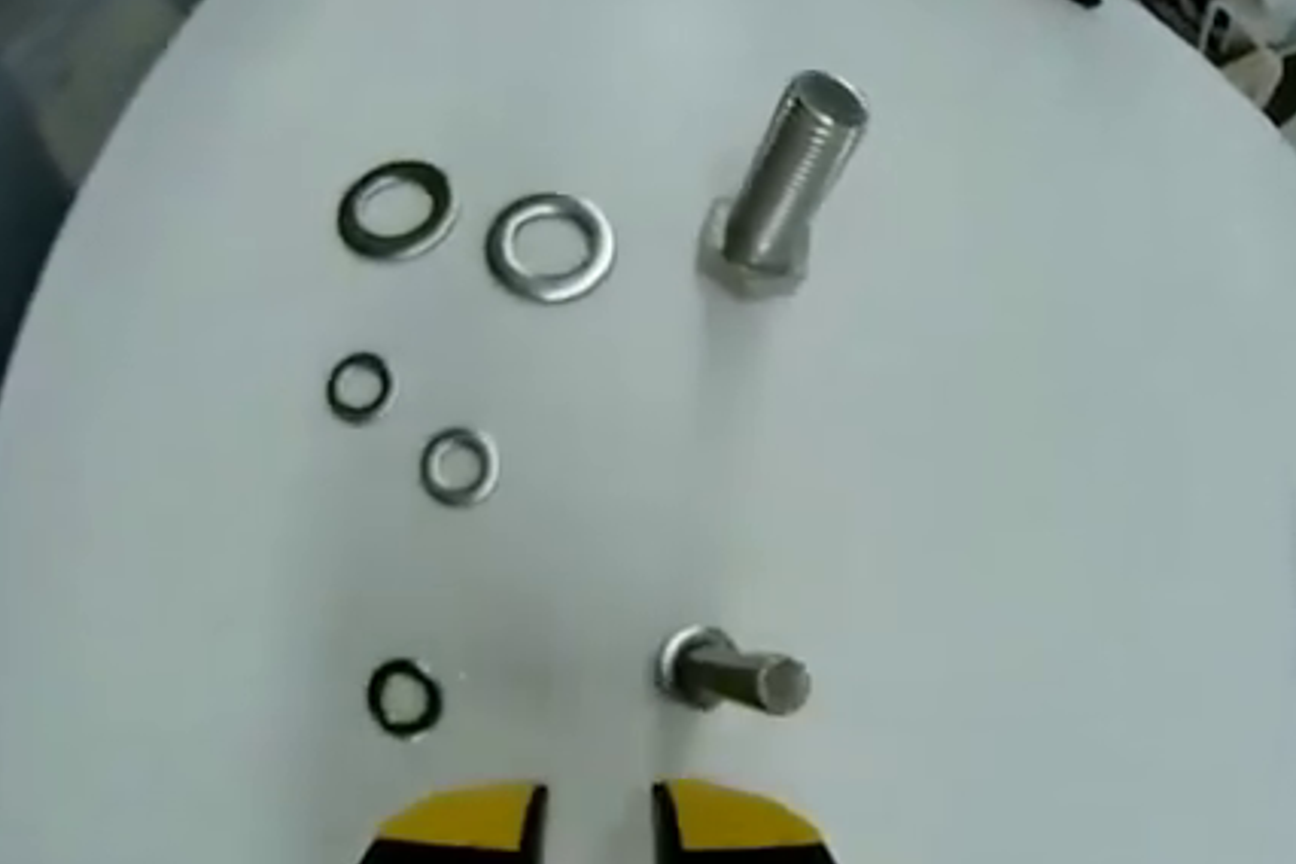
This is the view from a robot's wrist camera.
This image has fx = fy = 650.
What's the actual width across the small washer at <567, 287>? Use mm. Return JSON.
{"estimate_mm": 34}
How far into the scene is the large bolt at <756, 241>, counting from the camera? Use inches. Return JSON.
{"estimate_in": 6.0}
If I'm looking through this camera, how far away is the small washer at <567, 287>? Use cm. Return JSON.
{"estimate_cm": 16.4}
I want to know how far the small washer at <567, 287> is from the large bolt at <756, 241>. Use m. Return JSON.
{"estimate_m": 0.051}
